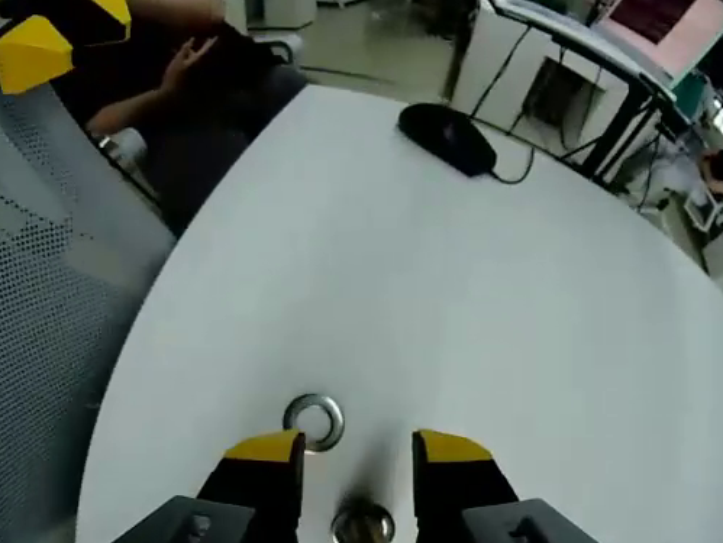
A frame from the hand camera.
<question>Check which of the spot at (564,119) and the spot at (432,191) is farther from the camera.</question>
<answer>The spot at (564,119).</answer>
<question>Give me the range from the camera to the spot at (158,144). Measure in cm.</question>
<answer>55.5 centimeters.</answer>
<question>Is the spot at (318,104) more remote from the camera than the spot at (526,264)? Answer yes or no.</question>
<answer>Yes.</answer>
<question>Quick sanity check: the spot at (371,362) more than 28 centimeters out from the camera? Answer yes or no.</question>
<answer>No.</answer>
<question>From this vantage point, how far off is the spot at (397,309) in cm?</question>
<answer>20.7 centimeters.</answer>
